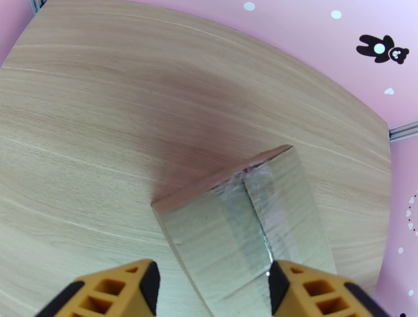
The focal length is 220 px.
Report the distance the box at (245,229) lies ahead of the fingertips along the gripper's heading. approx. 6.2 cm
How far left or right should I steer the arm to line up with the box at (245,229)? right 2.4 cm
